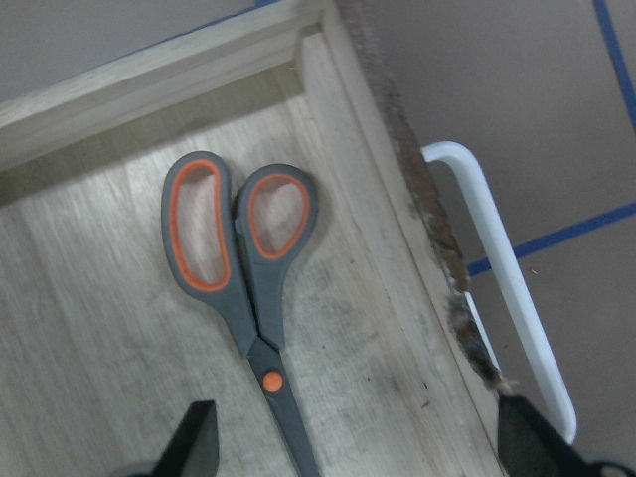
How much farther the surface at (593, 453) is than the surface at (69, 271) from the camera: 14.6 centimeters.
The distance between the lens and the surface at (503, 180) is 35.6 centimeters.
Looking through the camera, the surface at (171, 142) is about 23.2 centimeters away.
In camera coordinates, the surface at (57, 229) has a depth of 22.5 centimeters.
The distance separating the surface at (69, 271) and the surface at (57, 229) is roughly 2.2 centimeters.
